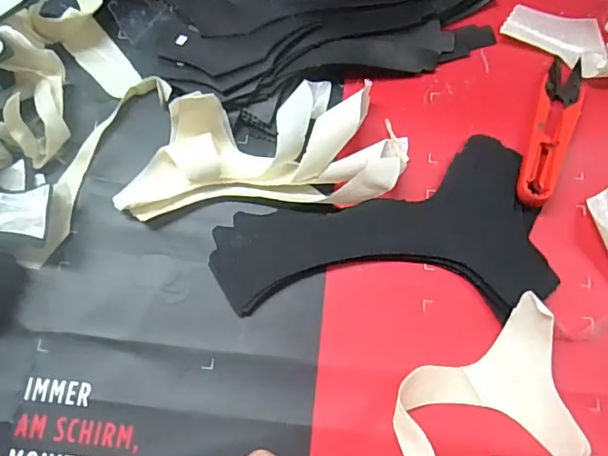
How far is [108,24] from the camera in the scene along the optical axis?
0.36 m

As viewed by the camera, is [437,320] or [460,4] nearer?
[437,320]

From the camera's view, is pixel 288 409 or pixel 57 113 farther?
pixel 57 113

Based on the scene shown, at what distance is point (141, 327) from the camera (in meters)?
0.31

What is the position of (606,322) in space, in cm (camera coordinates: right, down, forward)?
(18.0, 5.6, 31.3)

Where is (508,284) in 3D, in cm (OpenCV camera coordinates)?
(11.9, 3.3, 30.7)

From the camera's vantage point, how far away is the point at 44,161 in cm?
32.0

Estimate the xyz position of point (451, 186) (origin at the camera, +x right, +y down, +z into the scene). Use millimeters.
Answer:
(92, -26, 330)

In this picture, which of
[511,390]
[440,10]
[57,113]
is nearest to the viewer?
[511,390]

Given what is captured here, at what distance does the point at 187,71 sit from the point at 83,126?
78 millimetres

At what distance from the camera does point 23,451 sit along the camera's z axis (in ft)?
0.93

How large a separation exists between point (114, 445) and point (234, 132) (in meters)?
0.20

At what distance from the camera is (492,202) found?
32.4 centimetres

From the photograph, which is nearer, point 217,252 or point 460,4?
point 217,252

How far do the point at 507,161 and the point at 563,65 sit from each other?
90 mm

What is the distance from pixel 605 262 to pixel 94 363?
1.012 ft

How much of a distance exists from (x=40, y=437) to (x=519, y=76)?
1.209ft

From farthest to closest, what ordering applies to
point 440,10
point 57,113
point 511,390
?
point 440,10
point 57,113
point 511,390

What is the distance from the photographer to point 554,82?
1.162 ft

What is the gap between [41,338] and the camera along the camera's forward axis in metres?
0.30

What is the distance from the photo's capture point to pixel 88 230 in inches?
12.75

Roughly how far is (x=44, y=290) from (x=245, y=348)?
0.407ft

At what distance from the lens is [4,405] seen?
28.9cm
